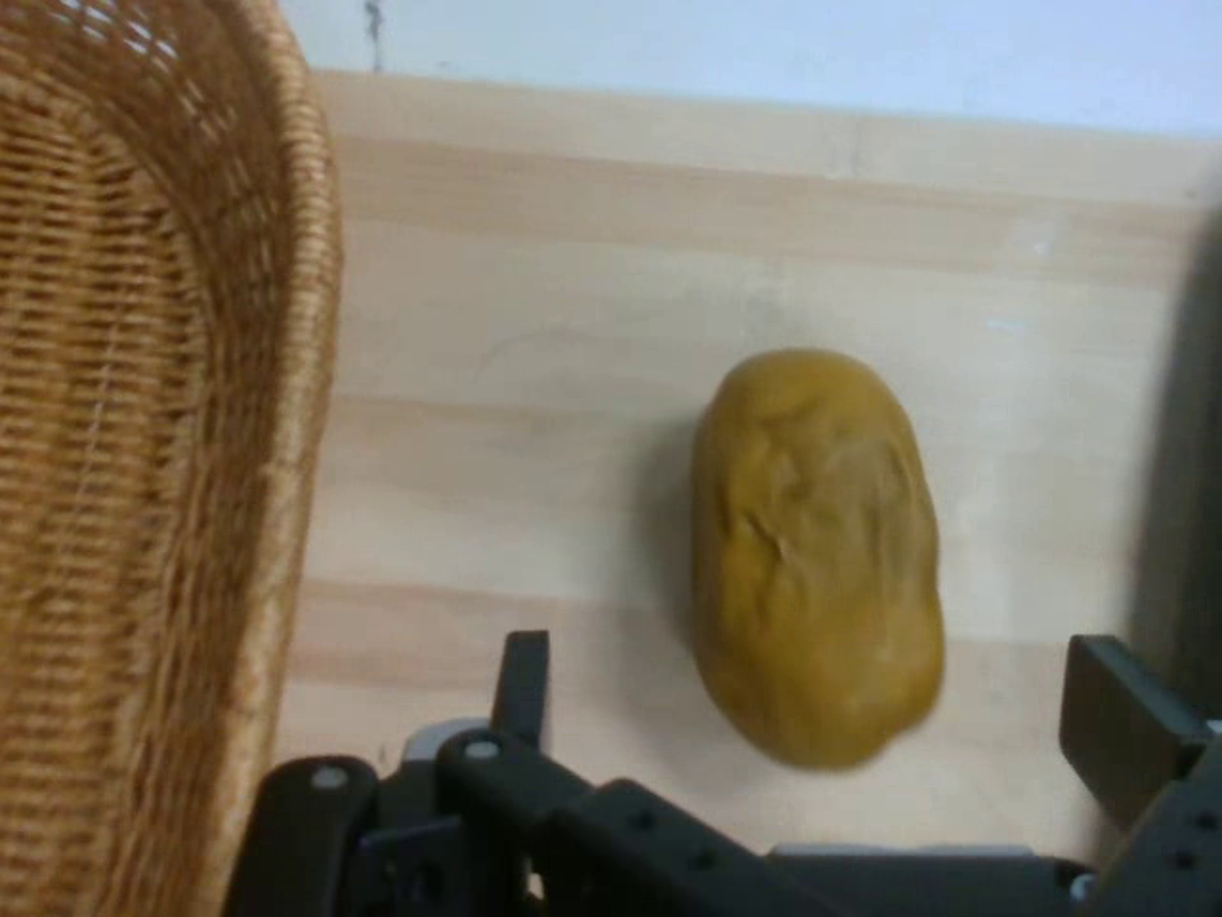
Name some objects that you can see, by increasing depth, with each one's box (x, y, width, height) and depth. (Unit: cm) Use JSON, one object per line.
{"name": "yellow-brown potato", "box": [693, 350, 250, 418], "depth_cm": 23.4}
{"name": "brown wicker basket", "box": [0, 0, 340, 917], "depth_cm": 30.0}

